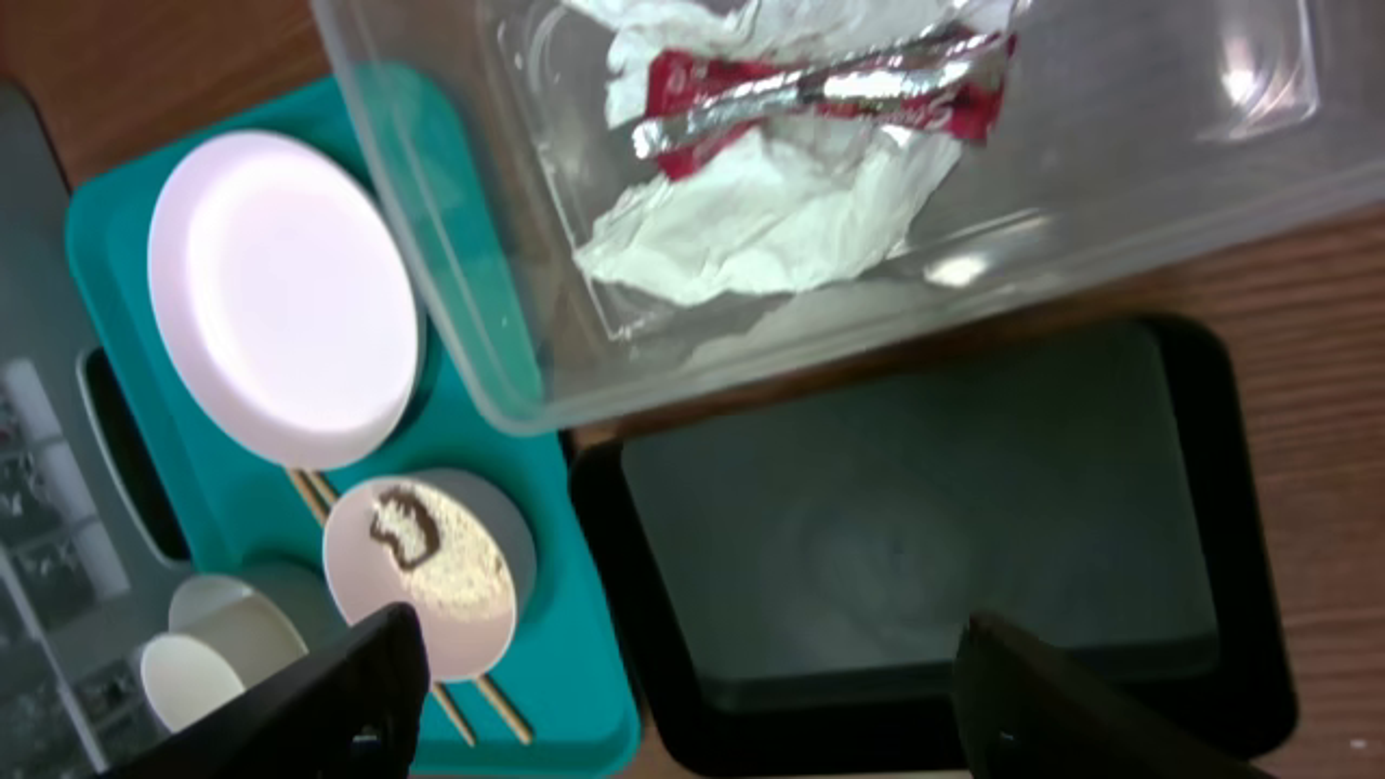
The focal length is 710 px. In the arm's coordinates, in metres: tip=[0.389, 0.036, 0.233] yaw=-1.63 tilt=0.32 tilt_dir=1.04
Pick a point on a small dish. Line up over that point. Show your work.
Small dish: pixel (282, 293)
Where the gripper would land: (831, 341)
Error right in the picture ≈ -0.316 m
Error up in the picture ≈ -0.002 m
Picture right, in the arm's axes = (cos(yaw), sin(yaw)) = (cos(-1.63), sin(-1.63)) = (-0.059, -0.998)
Picture up, in the arm's axes = (-sin(yaw), cos(yaw)) = (0.998, -0.059)
Move = error right × picture right + error up × picture up = -0.316 × (-0.059, -0.998) + (-0.002) × (0.998, -0.059) = (0.017, 0.315) m
Goal = tip + move = (0.389, 0.036) + (0.017, 0.315) = (0.406, 0.351) m
Distance to move = √(0.017² + 0.315²) = 0.315 m
Lined up before moving (within 0.02 m)? 0.315 ≥ 0.02, so no
